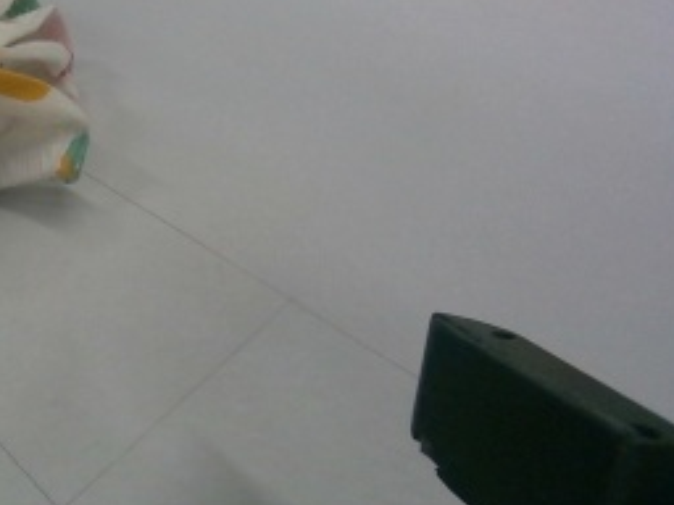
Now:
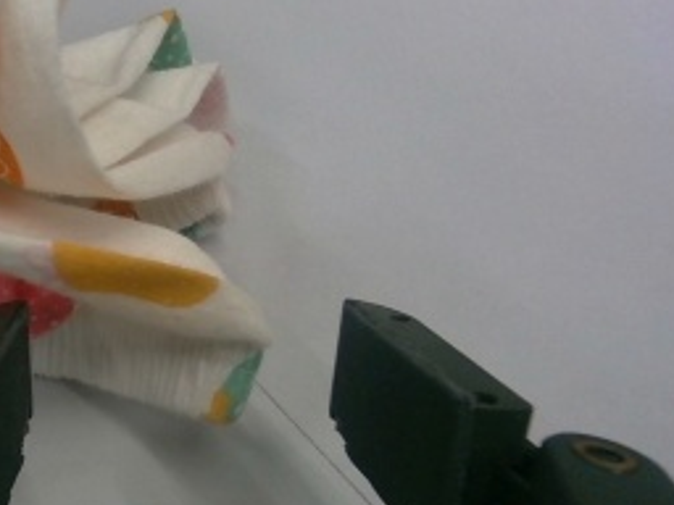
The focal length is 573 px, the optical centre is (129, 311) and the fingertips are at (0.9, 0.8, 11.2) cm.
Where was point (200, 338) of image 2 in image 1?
[49, 126]
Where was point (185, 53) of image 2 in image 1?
[35, 3]
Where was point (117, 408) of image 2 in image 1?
[14, 204]
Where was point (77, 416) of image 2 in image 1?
out of view
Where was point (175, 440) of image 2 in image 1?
[51, 205]
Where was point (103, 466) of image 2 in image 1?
[12, 246]
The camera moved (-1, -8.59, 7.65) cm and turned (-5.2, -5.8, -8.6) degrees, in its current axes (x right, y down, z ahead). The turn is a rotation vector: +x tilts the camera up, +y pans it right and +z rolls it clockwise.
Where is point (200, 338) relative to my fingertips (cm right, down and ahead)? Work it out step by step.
In image 1: (49, 126)
Lens distortion: small
Without the rotation = (49, 126) rotated by (5.2, 5.8, 8.6) degrees = (139, 62)
Parallax in y = 62 - 338 = -276 px
Pixels from centre = 62 - 311 = -249 px
Depth = (focal length * move down - pixels from centre * move ahead) / parallax = (573 * (-8.59) - (-249) * 7.65) / (-276) = (-4922.07 - (-1904.85)) / (-276) = -3017.22 / (-276) = 10.9 cm
Right of the camera = (x - centre x) * depth / focal length = (200 - 129) * 10.9 / 573 = 1.4 cm
Down from the camera = (y - centre y) * depth / focal length = (338 - 311) * 10.9 / 573 = 0.5 cm
From the fingertips = (right, down, depth) - fingertips = (1.4, 0.5, 10.9) - (0.9, 0.8, 11.2) = (0.5, -0.3, -0.3) cm
Between the fingers? yes
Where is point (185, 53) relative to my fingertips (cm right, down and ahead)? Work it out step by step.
In image 1: (35, 3)
Lens distortion: small
Without the rotation = (35, 3) rotated by (5.2, 5.8, 8.6) degrees = (143, -72)
Parallax in y = -72 - 53 = -125 px
Pixels from centre = -72 - 311 = -383 px
Depth = (focal length * move down - pixels from centre * move ahead) / parallax = (573 * (-8.59) - (-383) * 7.65) / (-125) = (-4922.07 - (-2929.95)) / (-125) = -1992.12 / (-125) = 15.9 cm
Right of the camera = (x - centre x) * depth / focal length = (185 - 129) * 15.9 / 573 = 1.6 cm
Down from the camera = (y - centre y) * depth / focal length = (53 - 311) * 15.9 / 573 = -7.2 cm
From the fingertips = (right, down, depth) - fingertips = (1.6, -7.2, 15.9) - (0.9, 0.8, 11.2) = (0.7, -8.0, 4.7) cm
Between the fingers? no
